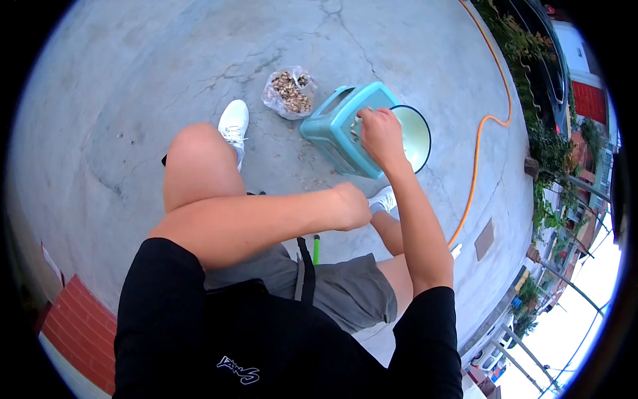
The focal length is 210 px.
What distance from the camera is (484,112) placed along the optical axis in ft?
3.540

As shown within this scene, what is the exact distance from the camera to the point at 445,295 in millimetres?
276

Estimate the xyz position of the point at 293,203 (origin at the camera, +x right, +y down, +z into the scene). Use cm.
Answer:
(-2.9, 0.4, 25.2)

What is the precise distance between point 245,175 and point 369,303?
0.610 meters

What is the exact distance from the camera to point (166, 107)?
605 mm

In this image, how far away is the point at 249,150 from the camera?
0.730 meters

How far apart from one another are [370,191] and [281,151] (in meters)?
0.450

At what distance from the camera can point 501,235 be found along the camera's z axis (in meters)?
1.562

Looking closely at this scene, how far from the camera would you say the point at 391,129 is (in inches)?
13.80

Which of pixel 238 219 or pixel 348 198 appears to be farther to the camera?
pixel 348 198

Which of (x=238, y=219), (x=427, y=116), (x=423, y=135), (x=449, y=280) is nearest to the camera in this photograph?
(x=238, y=219)

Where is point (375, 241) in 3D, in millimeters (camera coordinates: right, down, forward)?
(313, 218, 1036)

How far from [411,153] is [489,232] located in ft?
5.495

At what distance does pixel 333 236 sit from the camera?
97.9 centimetres

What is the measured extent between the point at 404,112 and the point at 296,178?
0.483 m

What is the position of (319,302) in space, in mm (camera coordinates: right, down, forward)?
(7, 236, 429)

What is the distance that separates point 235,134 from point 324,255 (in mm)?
687

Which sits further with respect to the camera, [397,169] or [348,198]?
[397,169]

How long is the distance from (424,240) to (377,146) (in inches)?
7.32

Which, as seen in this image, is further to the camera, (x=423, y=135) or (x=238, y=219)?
(x=423, y=135)

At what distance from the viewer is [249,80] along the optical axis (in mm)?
651

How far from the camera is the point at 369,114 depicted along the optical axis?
1.141 feet

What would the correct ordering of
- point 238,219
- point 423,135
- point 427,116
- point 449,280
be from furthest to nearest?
1. point 427,116
2. point 423,135
3. point 449,280
4. point 238,219
